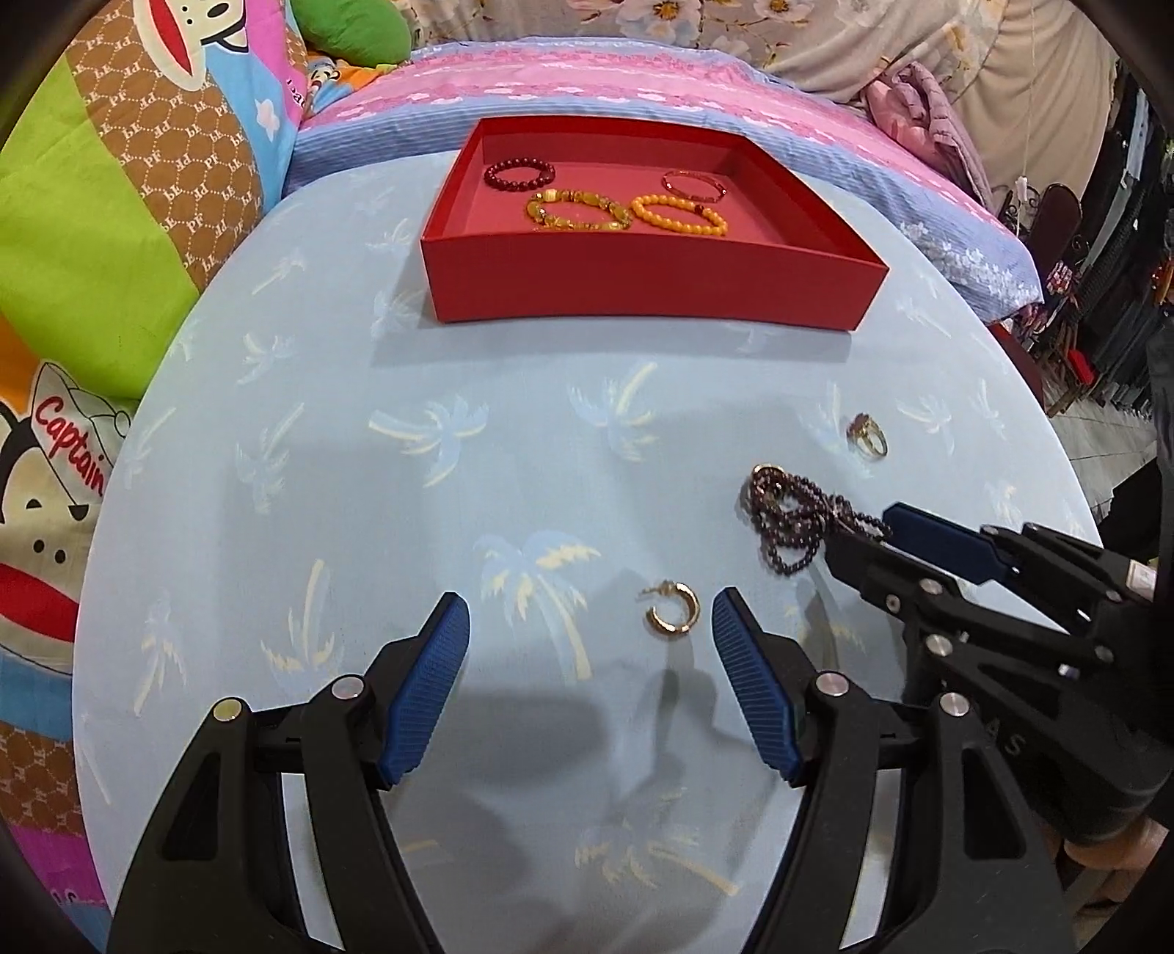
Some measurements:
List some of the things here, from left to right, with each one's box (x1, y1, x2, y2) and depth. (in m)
- red box: [421, 116, 888, 330], 0.185 m
- red bangle bracelet: [484, 158, 555, 192], 0.307 m
- yellow bead bracelet: [526, 189, 631, 231], 0.265 m
- gold ring: [641, 580, 701, 636], 0.150 m
- dark red bead necklace: [742, 465, 891, 576], 0.166 m
- gold ring: [847, 413, 889, 459], 0.190 m

